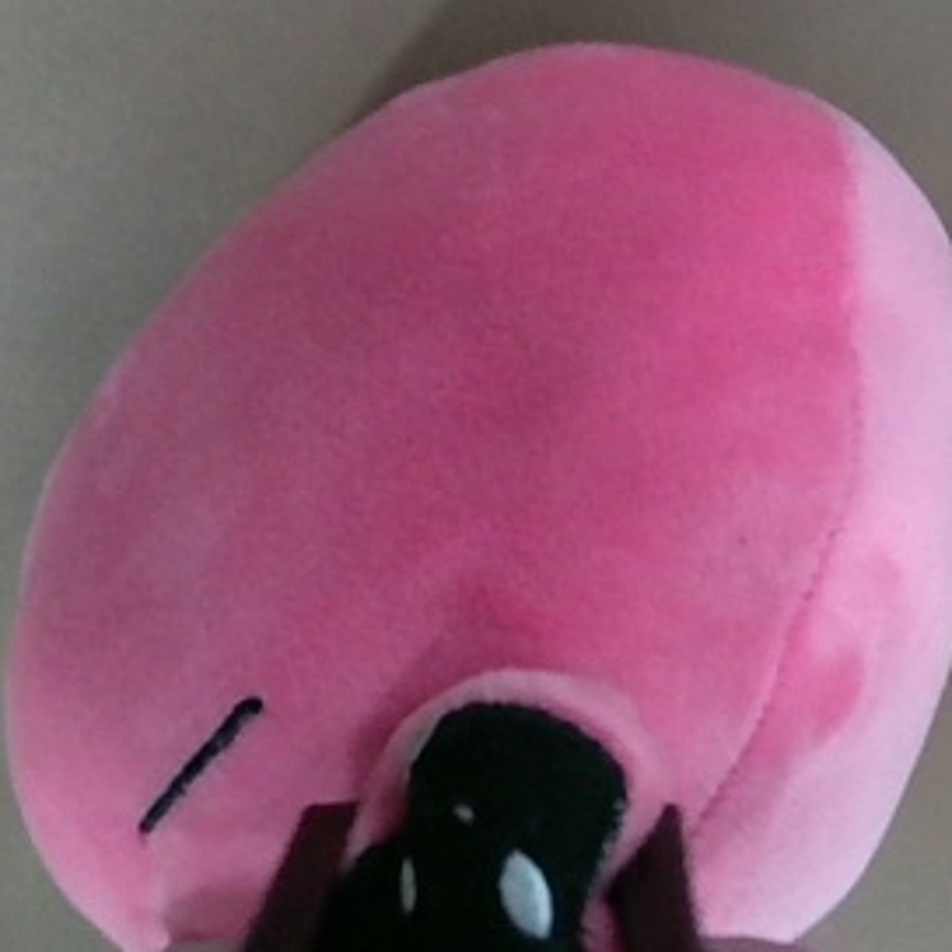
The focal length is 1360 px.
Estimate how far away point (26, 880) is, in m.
0.37
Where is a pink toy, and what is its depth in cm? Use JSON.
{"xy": [519, 498], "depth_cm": 15.6}
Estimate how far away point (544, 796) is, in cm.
13.3
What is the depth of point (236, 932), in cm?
15.6
